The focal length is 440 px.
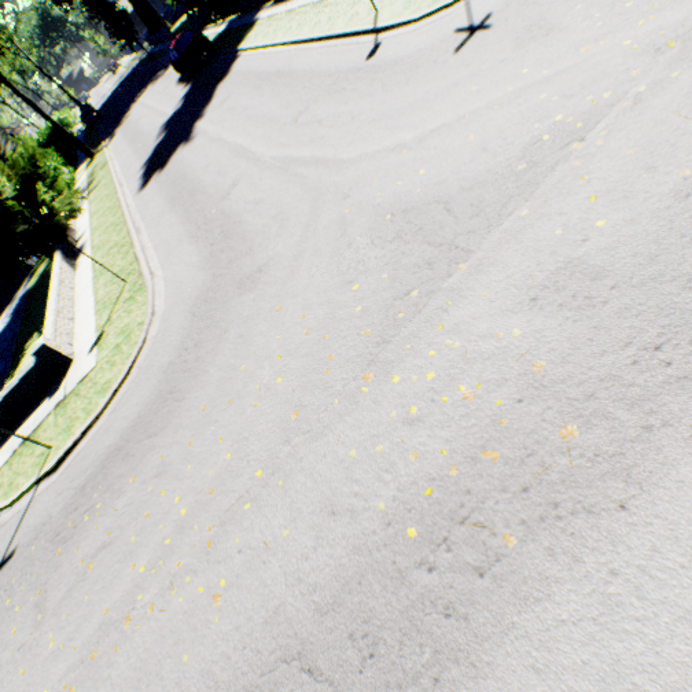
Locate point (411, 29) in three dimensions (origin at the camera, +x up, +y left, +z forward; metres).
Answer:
(7.36, -1.50, 10.08)

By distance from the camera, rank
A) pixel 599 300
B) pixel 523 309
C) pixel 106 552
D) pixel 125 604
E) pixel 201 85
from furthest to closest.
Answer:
pixel 201 85 → pixel 106 552 → pixel 125 604 → pixel 523 309 → pixel 599 300

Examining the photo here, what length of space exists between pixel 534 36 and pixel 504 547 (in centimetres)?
762

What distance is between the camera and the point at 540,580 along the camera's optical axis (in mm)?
3369

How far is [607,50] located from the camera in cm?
591

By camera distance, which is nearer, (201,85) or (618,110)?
(618,110)

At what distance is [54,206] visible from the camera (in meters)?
16.9

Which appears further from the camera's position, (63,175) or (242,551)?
(63,175)

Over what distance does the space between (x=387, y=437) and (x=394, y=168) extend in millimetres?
4808

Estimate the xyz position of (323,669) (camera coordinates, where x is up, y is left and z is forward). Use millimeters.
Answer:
(-2820, 207, 3907)

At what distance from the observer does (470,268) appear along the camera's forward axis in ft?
17.4

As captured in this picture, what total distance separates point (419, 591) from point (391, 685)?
0.70m

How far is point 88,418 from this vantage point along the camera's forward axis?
9023 mm

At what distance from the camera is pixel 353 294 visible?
6.30 m

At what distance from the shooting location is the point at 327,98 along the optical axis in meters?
10.9

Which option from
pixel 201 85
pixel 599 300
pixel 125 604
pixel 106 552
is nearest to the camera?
pixel 599 300

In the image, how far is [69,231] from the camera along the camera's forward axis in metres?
19.6

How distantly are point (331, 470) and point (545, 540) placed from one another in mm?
2243

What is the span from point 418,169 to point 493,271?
9.12 ft

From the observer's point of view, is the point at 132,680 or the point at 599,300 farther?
the point at 132,680

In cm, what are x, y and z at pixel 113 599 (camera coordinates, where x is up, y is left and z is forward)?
(-339, 313, 587)

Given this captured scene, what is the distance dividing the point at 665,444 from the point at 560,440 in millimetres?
699

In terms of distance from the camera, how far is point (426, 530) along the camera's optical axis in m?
4.02
